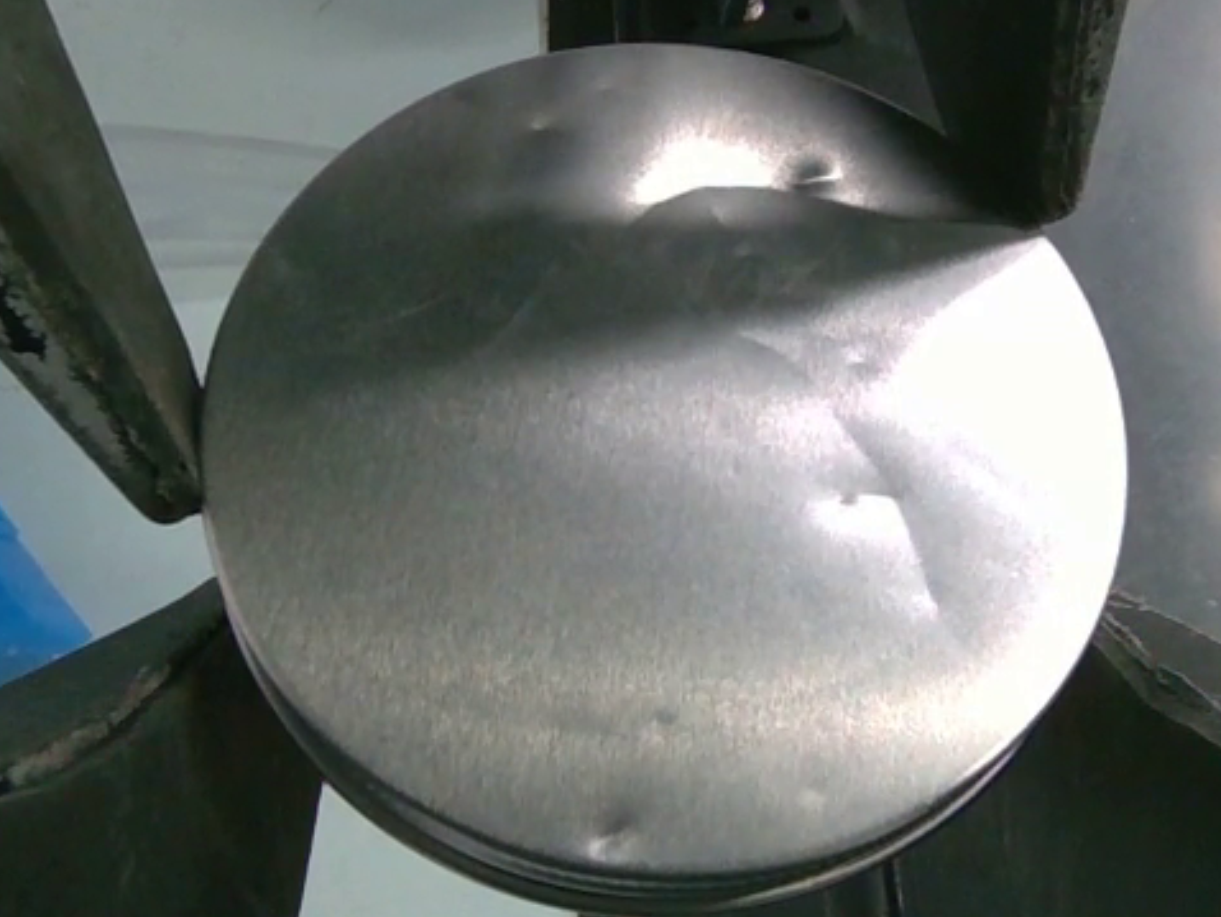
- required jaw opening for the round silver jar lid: 0.079 metres
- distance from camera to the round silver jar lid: 0.093 metres
